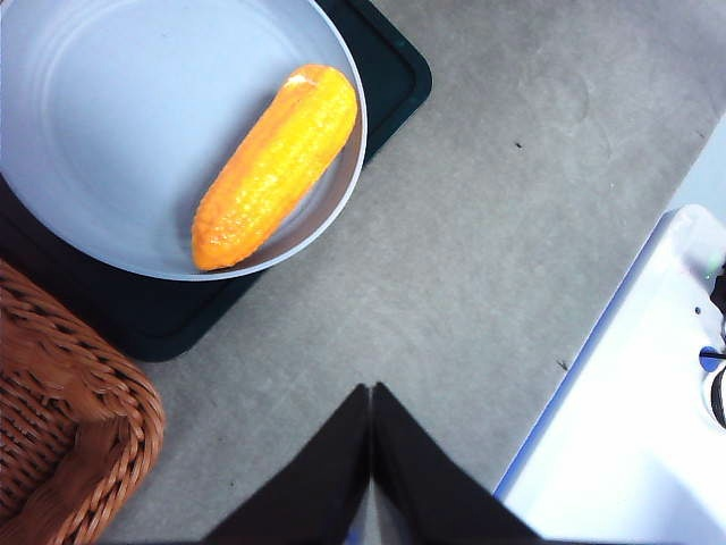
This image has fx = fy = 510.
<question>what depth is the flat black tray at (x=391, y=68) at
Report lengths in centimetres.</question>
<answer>36.3 cm</answer>
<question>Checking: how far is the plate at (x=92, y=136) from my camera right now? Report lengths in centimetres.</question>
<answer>29.1 cm</answer>
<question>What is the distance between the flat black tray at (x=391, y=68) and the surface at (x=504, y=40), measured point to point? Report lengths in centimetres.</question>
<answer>10.4 cm</answer>
